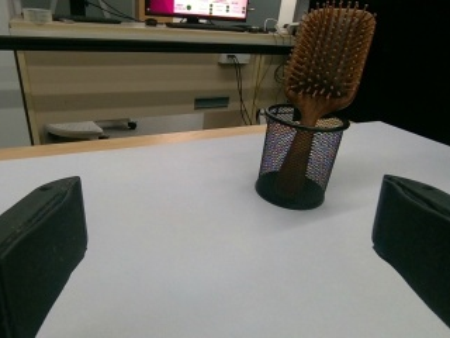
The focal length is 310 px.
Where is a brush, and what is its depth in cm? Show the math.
Pixel: (336, 27)
Edges: (284, 89), (345, 106)
Size in the image = √((345 - 284)² + (106 - 89)²) = 63 px
Physical size ≈ 6.9 cm
Distance = focal length · physical size / size in the image = 310 · 6.9 / 63 = 34.0 cm
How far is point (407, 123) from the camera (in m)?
1.04
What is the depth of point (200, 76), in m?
1.58
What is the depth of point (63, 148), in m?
0.50
